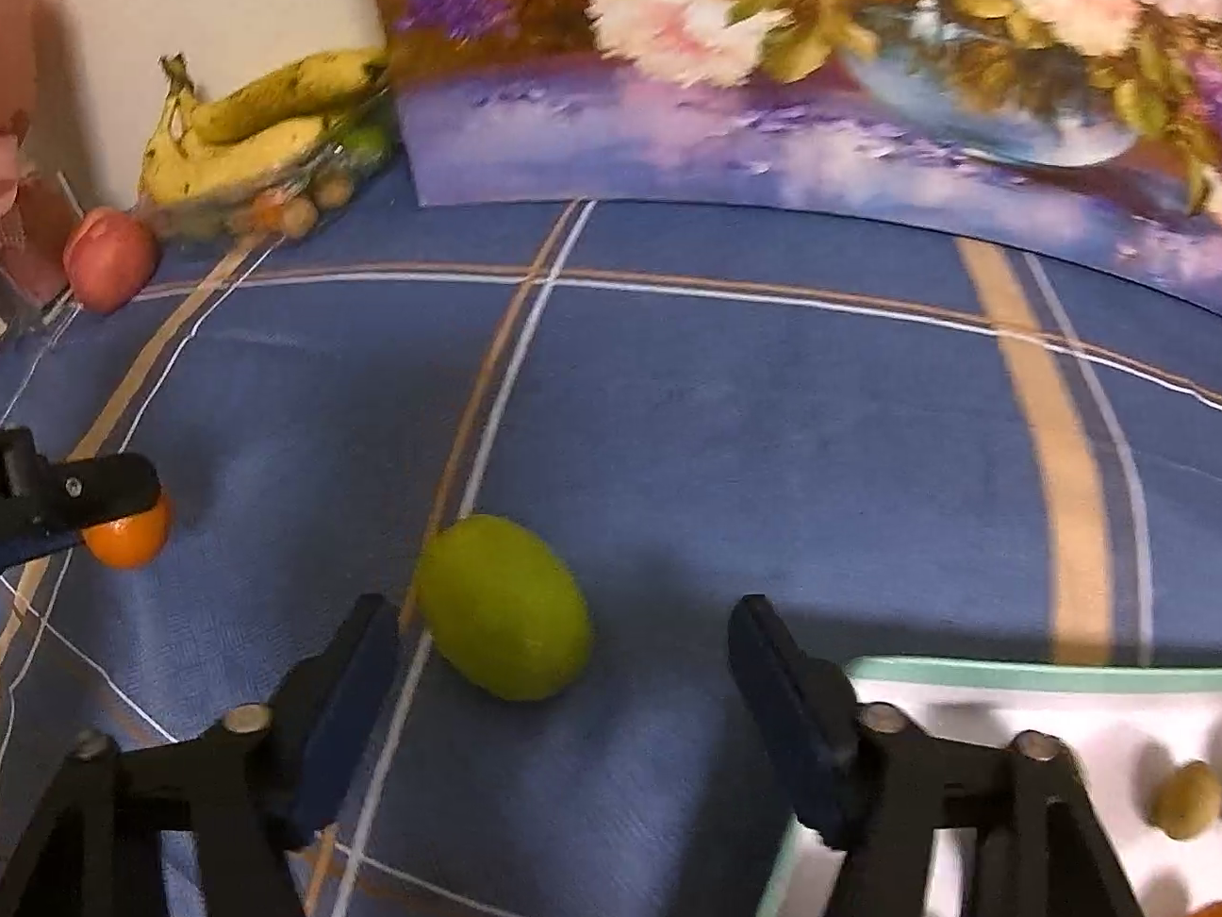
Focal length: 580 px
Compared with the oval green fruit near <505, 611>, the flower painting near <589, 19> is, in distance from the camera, farther.
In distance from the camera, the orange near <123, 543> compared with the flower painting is closer.
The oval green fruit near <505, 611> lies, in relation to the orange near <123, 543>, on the right side of it in the image.
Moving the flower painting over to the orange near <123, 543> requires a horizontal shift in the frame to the left.
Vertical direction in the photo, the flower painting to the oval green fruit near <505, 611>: down.
